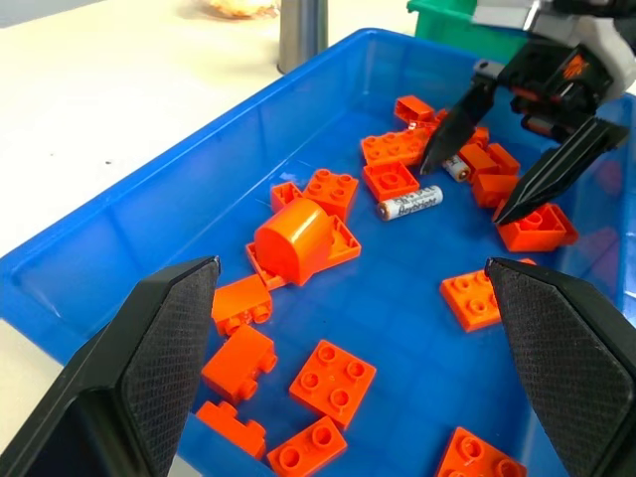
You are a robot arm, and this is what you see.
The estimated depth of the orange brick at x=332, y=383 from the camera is 17.7 cm.
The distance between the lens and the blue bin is 23.4 cm.
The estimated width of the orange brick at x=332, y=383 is 3.0 cm.
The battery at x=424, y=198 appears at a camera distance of 26.3 cm.
